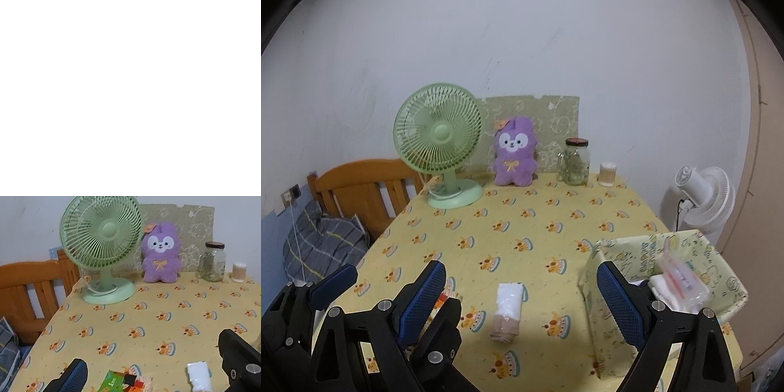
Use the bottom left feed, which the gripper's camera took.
(1) width of the purple plush toy at (x=161, y=253)? No need to be exact. Reply in plain English.
Solution: It's about 13 centimetres across.
